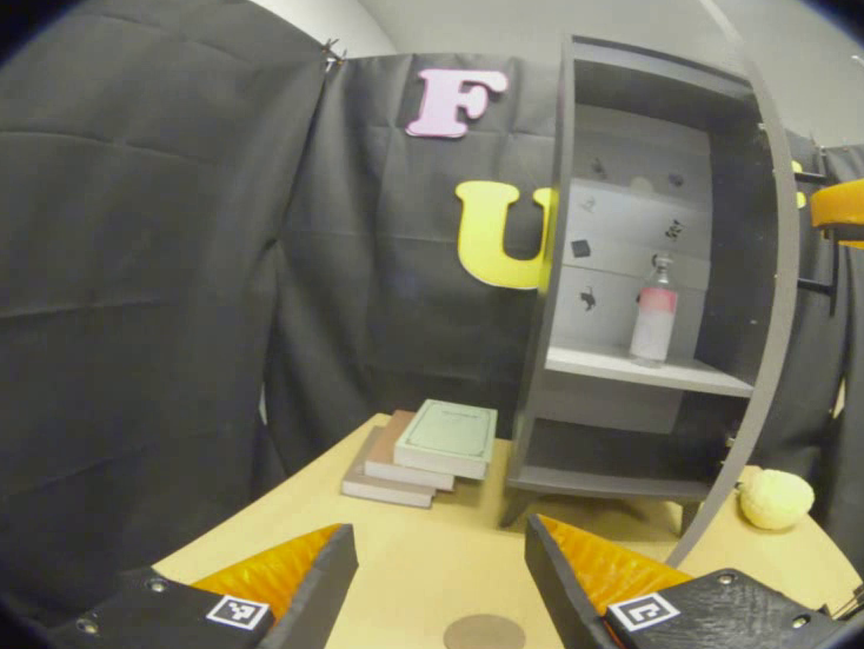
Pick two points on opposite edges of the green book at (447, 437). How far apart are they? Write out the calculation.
Physical span ~ 16.7 cm
Edges: (405, 431), (492, 445)
Apparent span = sqrt((492 - 405)**2 + (445 - 431)**2) = 88 px
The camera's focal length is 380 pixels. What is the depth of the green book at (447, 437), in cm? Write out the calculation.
Distance = focal length * physical span / apparent span = 380 * 16.7 / 88 = 72.1 cm
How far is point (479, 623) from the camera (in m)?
0.349
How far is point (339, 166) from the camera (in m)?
0.970
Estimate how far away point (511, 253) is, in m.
0.926
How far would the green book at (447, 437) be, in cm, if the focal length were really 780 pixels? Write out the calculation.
Distance = focal length * physical span / apparent span = 780 * 16.7 / 88 = 148.0 cm
